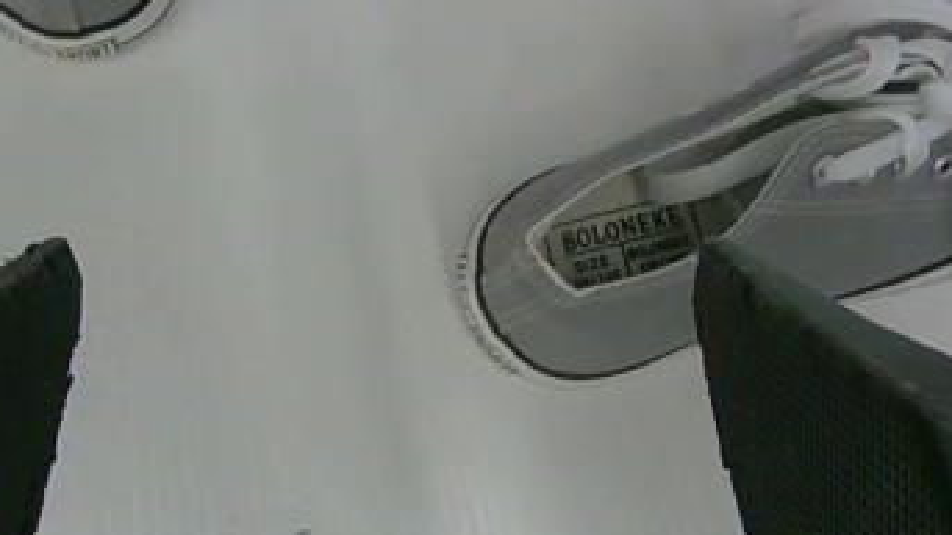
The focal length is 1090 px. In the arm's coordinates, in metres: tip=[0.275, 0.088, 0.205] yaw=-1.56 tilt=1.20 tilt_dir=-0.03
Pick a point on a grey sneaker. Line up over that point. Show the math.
Grey sneaker: at (945, 117)
Going straight down, the gripper lands at: (331, 387)
Error right in the picture ≈ 0.169 m
Error up in the picture ≈ 0.068 m
Picture right, in the arm's axes = (cos(yaw), sin(yaw)) = (cos(-1.56), sin(-1.56)) = (0.011, -1.000)
Picture up, in the arm's axes = (-sin(yaw), cos(yaw)) = (1.000, 0.011)
Move = error right × picture right + error up × picture up = 0.169 × (0.011, -1.000) + 0.068 × (1.000, 0.011) = (0.070, -0.168) m
New position = tip + move = (0.275, 0.088) + (0.070, -0.168) = (0.345, -0.080) m
Distance to move = √(0.070² + (-0.168)²) = 0.182 m
Lined up to begin with (within 0.02 m)? 0.182 ≥ 0.02, so no
